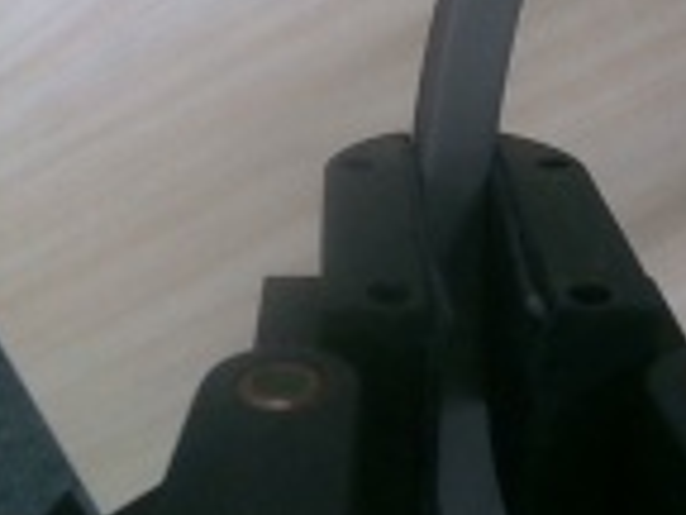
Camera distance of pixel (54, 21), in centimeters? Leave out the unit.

26.9

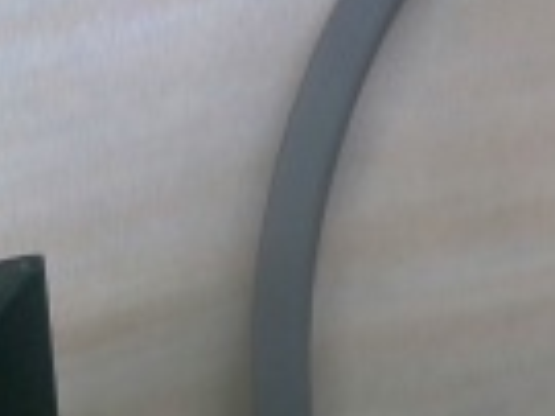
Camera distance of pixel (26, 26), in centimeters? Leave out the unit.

12.9

